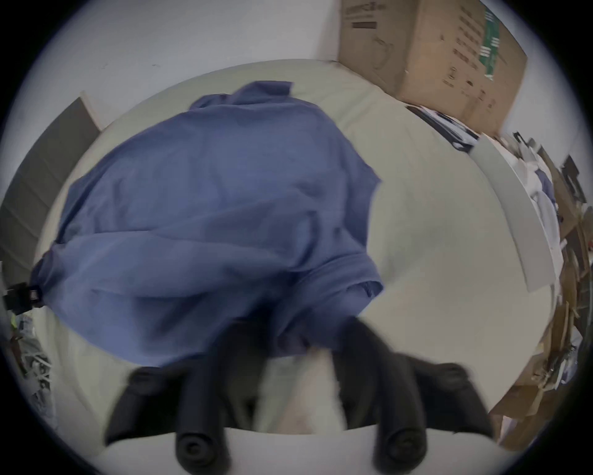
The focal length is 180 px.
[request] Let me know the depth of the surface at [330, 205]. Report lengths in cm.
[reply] Roughly 12.9 cm.
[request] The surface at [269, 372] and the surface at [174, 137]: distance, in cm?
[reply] About 25.5 cm, straight-line.
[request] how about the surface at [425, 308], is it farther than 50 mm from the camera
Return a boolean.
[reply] True
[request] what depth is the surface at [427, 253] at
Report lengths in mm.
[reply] Somewhere near 121 mm.
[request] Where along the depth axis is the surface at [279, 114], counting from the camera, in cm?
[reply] The surface at [279, 114] sits about 17.8 cm away.
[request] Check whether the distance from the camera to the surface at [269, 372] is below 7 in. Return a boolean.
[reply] True
